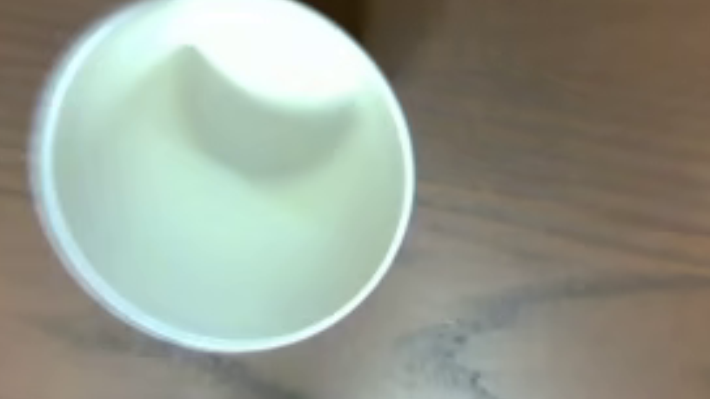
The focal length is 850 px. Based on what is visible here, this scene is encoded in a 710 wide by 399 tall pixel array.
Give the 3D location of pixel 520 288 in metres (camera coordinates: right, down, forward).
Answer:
(0.055, 0.029, 0.277)

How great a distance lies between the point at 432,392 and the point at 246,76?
123 millimetres

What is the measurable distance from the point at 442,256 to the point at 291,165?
0.187 feet

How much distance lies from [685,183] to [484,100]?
0.236 feet

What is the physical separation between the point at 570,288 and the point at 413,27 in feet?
0.329

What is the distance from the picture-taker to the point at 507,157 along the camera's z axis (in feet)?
0.861

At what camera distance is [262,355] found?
0.932 feet

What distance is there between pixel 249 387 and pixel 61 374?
61 mm

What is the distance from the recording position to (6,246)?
0.889 feet

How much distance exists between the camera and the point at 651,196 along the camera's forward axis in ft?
0.875

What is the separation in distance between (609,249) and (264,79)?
0.123 m

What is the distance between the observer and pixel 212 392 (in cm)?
28.8

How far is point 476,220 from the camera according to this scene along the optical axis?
0.269 metres

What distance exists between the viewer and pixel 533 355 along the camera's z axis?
11.20 inches

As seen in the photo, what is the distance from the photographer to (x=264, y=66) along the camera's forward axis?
0.250m

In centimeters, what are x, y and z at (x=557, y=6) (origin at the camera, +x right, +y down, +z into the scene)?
(6.0, -5.7, 24.8)

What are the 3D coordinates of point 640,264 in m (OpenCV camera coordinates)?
(0.095, 0.022, 0.274)

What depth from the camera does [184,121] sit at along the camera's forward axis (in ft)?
0.822
